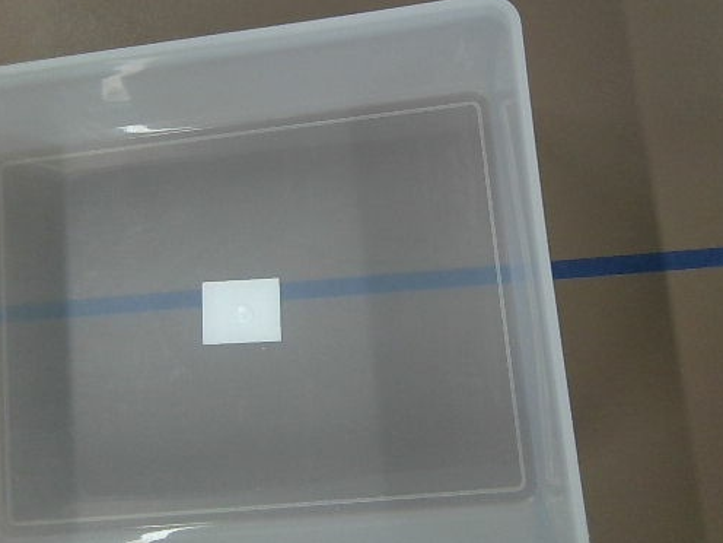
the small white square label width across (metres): 0.046
